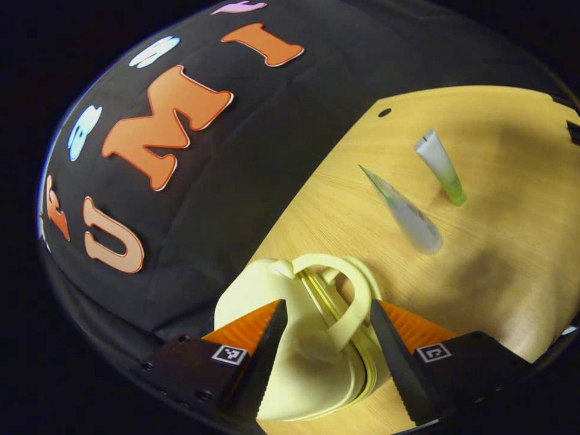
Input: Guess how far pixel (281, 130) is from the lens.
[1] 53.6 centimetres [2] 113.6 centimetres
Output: 1
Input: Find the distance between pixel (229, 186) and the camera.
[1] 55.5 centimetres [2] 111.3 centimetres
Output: 1
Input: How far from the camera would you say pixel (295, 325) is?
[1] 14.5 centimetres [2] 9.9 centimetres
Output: 1
